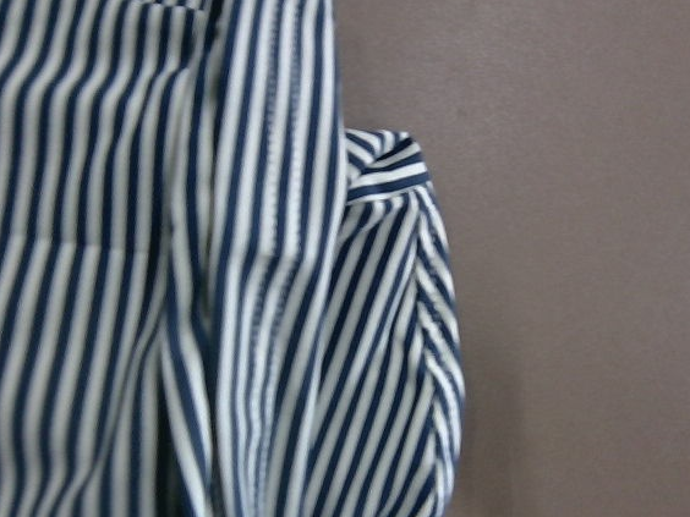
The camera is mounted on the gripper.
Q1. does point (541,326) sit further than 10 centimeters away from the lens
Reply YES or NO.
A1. YES

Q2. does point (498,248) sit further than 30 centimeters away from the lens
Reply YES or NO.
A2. NO

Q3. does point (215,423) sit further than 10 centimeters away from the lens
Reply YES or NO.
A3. YES

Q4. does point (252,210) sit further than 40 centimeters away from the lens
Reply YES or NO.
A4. NO

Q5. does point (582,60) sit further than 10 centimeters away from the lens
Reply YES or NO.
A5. YES

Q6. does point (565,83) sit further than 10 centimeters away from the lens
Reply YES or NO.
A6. YES

